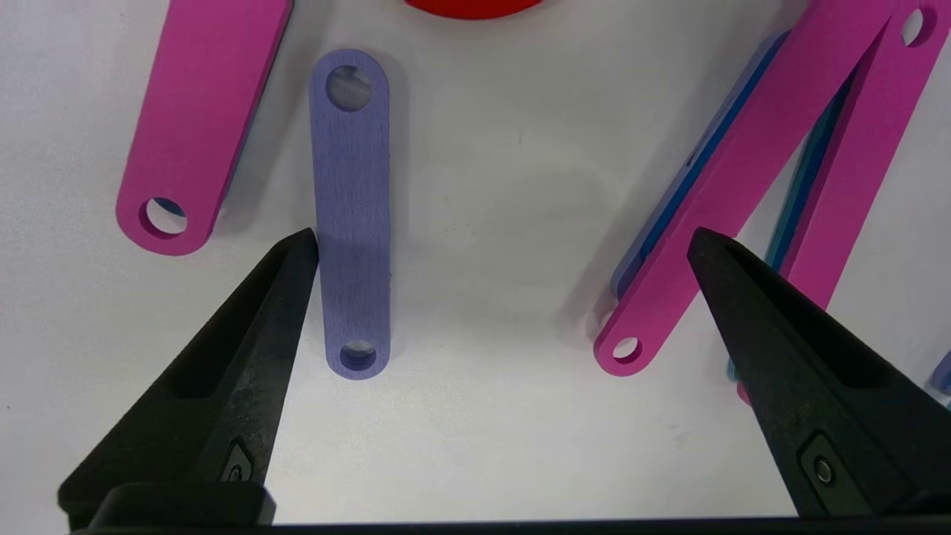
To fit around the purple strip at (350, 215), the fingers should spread 0.018 metres.
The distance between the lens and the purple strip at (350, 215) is 0.119 metres.
